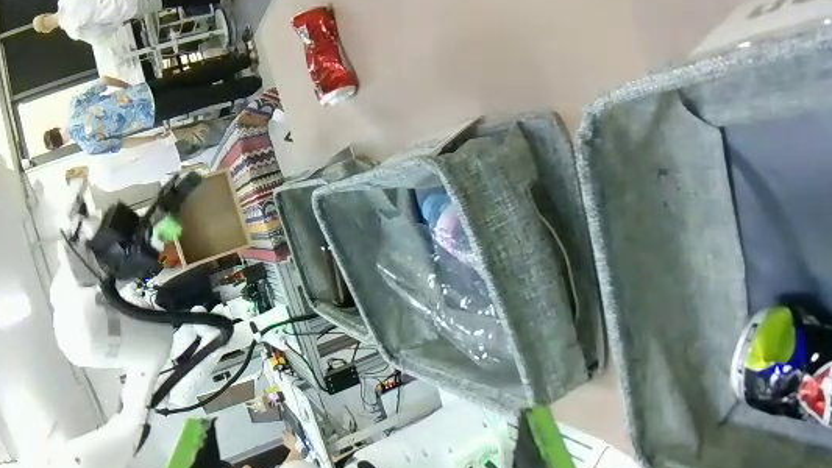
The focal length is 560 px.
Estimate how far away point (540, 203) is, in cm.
39.4
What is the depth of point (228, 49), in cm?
425.7
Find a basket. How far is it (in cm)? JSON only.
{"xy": [670, 206], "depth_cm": 29.5}
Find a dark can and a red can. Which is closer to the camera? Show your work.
Dark can: at (795, 367), depth ≈ 21.5 cm
Red can: at (323, 55), depth ≈ 67.6 cm
Comparison: 21.5 < 67.6
Closer to the camera: dark can
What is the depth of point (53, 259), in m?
5.180
